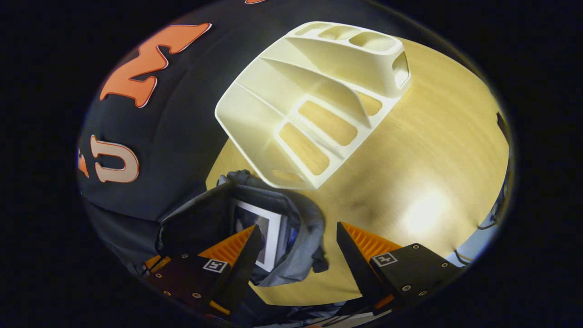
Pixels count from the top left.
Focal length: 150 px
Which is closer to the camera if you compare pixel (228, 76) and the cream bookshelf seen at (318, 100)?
the cream bookshelf seen at (318, 100)

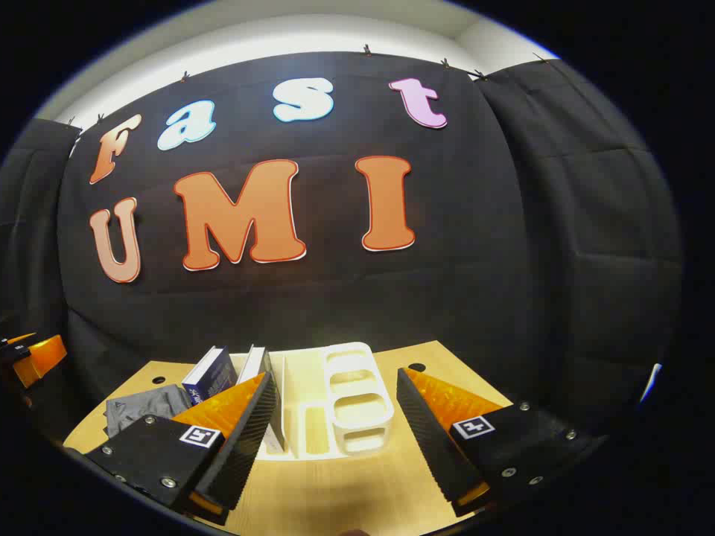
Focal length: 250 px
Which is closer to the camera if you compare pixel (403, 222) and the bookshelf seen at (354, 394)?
the bookshelf seen at (354, 394)

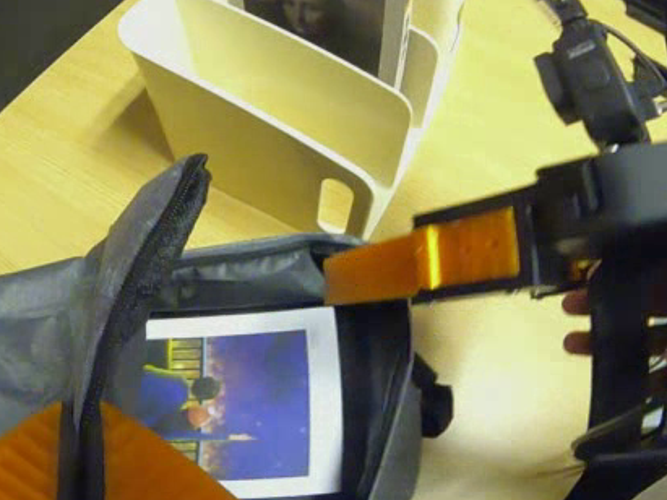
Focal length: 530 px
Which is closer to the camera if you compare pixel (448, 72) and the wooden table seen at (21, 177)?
the wooden table seen at (21, 177)

